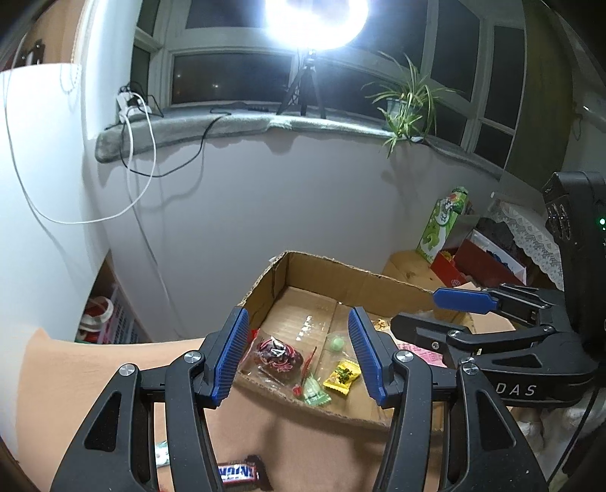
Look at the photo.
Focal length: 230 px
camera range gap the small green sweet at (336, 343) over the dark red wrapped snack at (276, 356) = 5.8 centimeters.
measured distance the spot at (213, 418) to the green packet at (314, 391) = 10.4 centimeters.
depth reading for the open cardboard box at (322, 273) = 29.4 centimeters.
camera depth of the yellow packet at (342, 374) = 21.5 centimeters.
